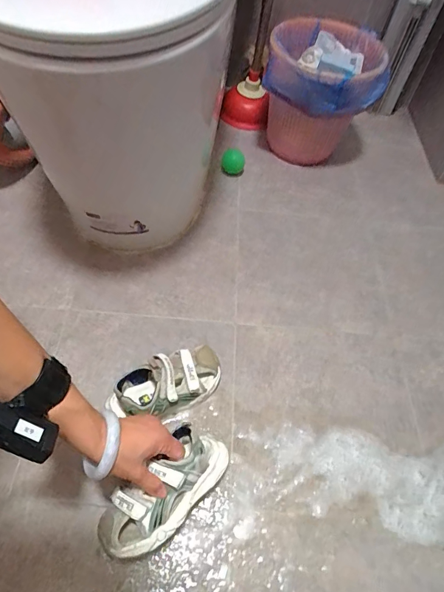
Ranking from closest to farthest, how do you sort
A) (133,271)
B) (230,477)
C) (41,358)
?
(41,358) < (230,477) < (133,271)

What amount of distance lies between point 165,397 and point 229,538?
203mm

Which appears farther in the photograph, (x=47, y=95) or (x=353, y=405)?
(x=353, y=405)

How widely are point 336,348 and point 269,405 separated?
0.17 metres

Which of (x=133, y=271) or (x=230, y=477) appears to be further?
(x=133, y=271)

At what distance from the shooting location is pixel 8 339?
0.35 meters

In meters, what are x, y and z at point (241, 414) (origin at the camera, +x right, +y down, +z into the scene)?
(0.030, 0.188, 0.601)

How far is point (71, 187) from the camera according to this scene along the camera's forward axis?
0.64 meters

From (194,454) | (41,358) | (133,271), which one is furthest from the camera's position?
(133,271)

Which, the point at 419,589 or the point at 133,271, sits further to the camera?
the point at 133,271

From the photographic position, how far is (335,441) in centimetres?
58.8

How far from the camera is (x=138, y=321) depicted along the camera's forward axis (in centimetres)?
68.2

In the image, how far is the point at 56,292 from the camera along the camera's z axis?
27.44 inches

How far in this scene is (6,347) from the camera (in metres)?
0.35

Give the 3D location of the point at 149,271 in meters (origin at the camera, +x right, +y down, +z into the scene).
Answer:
(-0.142, -0.047, 0.749)

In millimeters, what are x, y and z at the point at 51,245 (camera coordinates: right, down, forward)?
(-344, -102, 767)

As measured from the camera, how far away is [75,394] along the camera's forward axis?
1.329 feet

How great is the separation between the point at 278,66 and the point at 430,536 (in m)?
0.90

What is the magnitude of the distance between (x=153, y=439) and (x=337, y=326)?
412 millimetres

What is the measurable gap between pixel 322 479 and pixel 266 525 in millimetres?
102

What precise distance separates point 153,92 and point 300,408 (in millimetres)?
526

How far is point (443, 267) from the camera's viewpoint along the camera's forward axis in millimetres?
822

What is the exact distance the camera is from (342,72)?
73.6 centimetres
